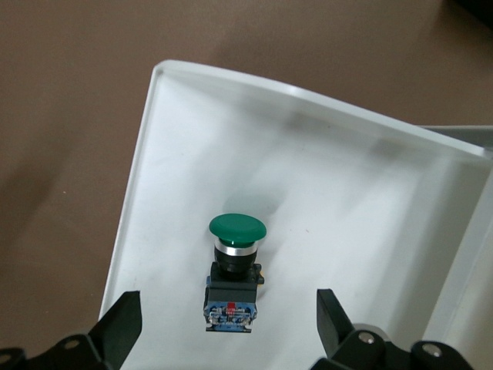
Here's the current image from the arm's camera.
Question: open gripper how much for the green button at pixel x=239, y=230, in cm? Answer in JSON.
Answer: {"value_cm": 3.7}

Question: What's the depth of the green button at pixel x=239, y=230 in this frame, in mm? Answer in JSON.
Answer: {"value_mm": 194}

